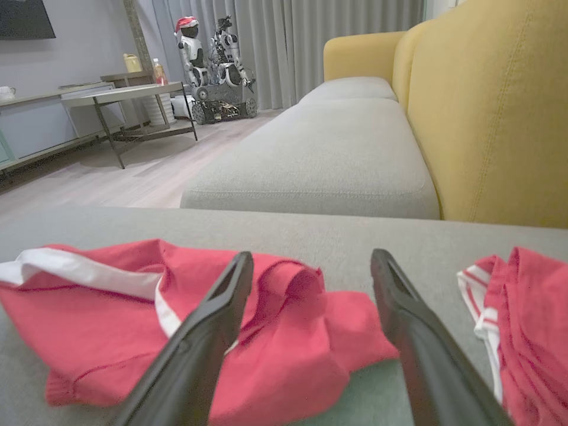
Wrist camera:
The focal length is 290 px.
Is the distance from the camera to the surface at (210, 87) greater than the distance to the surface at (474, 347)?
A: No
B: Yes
B
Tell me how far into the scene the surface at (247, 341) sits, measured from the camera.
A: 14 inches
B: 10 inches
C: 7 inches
C
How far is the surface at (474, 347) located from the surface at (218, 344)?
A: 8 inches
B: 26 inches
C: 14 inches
A
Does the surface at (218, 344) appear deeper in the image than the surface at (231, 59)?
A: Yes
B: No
B
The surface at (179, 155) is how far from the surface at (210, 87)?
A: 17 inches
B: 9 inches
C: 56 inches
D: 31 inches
C
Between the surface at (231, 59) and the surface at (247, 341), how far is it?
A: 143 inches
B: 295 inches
A
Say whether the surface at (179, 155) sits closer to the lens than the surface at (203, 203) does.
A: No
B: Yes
A
